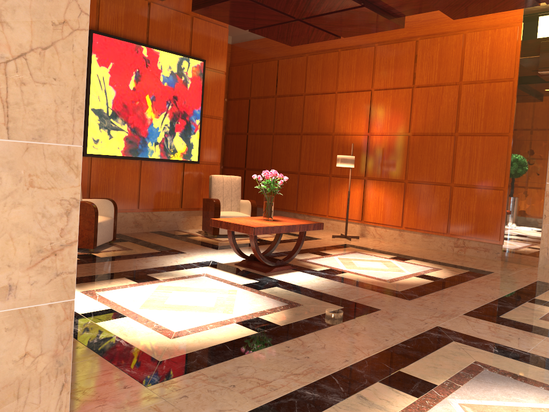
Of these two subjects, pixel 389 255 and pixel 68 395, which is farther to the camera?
pixel 389 255

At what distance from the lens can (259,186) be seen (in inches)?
218

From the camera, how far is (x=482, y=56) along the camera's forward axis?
725cm

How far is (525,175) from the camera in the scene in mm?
6839

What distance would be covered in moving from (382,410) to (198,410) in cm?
90

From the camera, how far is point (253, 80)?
10680 mm

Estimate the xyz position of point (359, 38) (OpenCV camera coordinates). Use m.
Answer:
(1.58, -2.76, 8.81)

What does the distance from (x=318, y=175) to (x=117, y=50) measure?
441cm

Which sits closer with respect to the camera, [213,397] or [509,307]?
[213,397]

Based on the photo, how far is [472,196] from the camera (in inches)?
288

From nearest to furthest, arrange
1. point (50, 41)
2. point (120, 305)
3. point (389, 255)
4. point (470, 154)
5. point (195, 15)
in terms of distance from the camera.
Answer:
point (50, 41), point (120, 305), point (389, 255), point (470, 154), point (195, 15)

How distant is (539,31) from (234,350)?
251 inches

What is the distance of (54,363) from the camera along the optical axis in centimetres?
182

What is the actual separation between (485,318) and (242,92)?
805 centimetres

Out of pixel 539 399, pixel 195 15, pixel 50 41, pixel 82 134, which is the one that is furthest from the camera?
pixel 195 15

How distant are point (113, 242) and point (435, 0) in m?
5.11

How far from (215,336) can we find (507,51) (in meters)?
6.17

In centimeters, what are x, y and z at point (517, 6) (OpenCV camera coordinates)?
(291, -217, 569)

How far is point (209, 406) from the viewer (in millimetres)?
2275

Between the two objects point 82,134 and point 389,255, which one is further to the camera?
point 389,255

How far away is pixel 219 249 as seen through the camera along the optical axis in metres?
6.40

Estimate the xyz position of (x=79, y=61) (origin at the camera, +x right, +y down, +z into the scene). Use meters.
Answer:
(-0.74, -0.47, 1.79)

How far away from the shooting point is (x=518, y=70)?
273 inches
